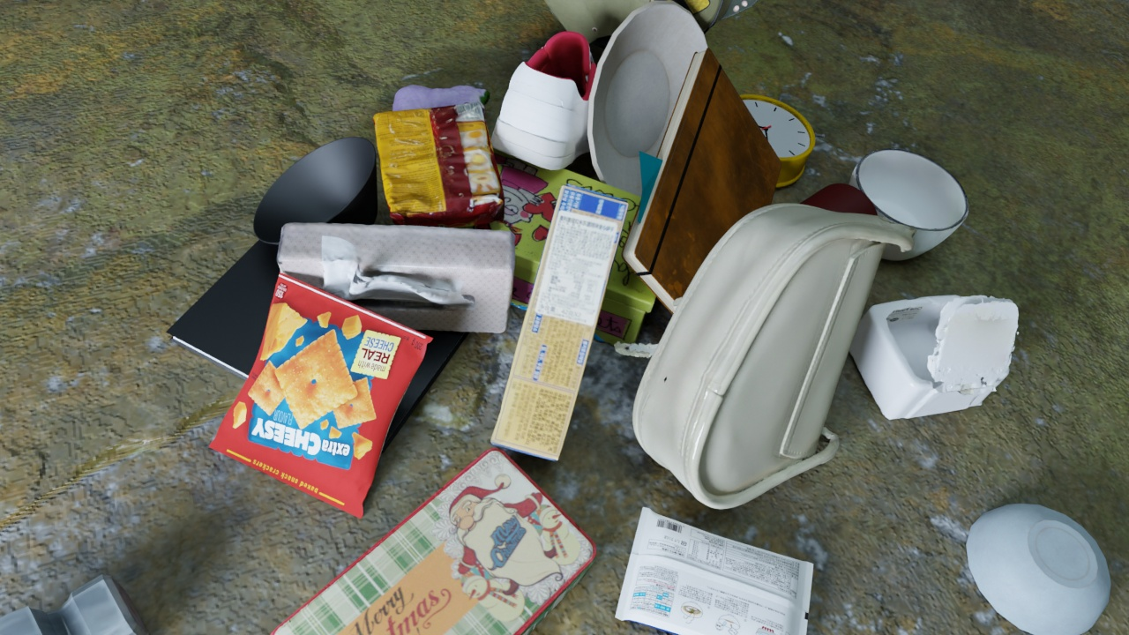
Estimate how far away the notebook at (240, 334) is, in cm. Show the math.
Edges: (209, 288), (427, 393)
True span ≈ 20.5 cm
Apparent span = sqrt((427 - 209)^2 + (393 - 288)^2) = 242 px
Focal length ≈ 810 px
Distance from the camera = focal length * true span / apparent span = 810 * 20.5 / 242 = 68.6 cm
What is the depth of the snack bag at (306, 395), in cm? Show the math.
Edges: (353, 303), (281, 482)
True span ≈ 14.4 cm
Apparent span = sqrt((353 - 281)^2 + (482 - 303)^2) = 193 px
Distance from the camera = focal length * true span / apparent span = 810 * 14.4 / 193 = 60.4 cm
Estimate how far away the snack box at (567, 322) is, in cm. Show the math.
Edges: (595, 191), (521, 453)
True span ≈ 21.2 cm
Apparent span = sqrt((595 - 521)^2 + (453 - 191)^2) = 272 px
Distance from the camera = focal length * true span / apparent span = 810 * 21.2 / 272 = 63.1 cm
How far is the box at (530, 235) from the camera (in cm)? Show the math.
Edges: (495, 155), (635, 341)
True span ≈ 21.0 cm
Apparent span = sqrt((635 - 495)^2 + (341 - 155)^2) = 233 px
Distance from the camera = focal length * true span / apparent span = 810 * 21.0 / 233 = 73.0 cm
